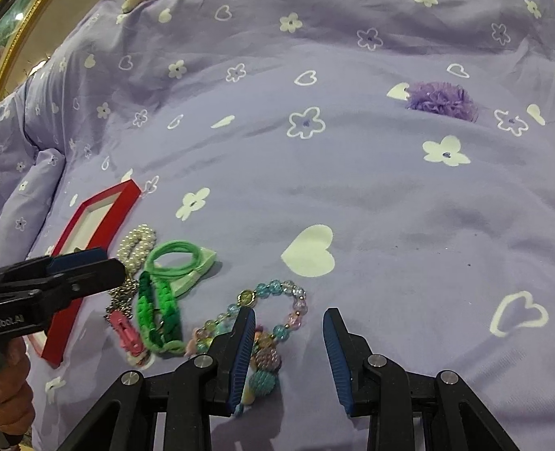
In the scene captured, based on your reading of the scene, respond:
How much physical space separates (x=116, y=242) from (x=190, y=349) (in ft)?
0.71

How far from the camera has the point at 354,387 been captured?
0.06m

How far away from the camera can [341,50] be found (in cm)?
33.0

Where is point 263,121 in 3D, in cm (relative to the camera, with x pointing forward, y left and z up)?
(28.9, 1.8, 12.9)

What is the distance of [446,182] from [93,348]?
1.116ft

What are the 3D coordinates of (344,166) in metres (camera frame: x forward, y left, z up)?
(0.198, -0.055, 0.050)

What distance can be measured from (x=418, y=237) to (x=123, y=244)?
287mm

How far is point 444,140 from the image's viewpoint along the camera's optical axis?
17.5 cm

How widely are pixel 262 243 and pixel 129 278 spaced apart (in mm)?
147

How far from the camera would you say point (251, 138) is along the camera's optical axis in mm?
278

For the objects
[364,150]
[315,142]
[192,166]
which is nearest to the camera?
[364,150]

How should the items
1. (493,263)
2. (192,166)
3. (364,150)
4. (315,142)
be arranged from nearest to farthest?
1. (493,263)
2. (364,150)
3. (315,142)
4. (192,166)

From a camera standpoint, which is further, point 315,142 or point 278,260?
point 315,142

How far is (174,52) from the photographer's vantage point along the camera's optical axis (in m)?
0.40

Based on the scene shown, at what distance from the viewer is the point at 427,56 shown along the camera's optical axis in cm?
27.4

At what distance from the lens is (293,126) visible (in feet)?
0.85

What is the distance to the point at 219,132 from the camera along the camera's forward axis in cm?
32.3

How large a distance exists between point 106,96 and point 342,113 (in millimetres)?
577

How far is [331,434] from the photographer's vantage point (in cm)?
8.2

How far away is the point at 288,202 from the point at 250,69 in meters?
0.34

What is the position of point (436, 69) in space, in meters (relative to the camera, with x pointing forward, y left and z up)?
(0.262, -0.231, 0.241)

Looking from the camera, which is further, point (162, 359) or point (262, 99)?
point (262, 99)

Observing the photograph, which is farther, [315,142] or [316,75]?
[316,75]
